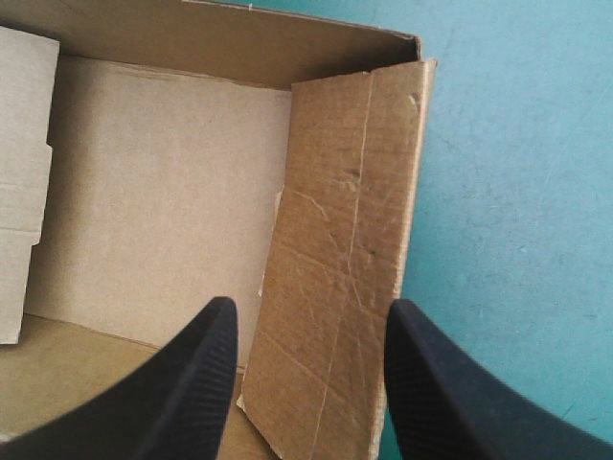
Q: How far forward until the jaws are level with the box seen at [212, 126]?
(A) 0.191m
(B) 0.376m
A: A
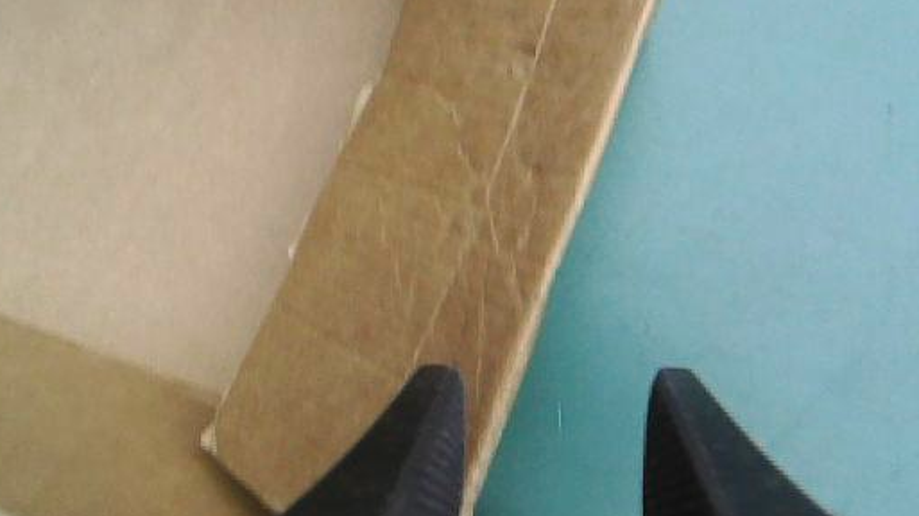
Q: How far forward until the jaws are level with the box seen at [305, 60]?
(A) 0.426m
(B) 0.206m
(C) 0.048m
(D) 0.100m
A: B
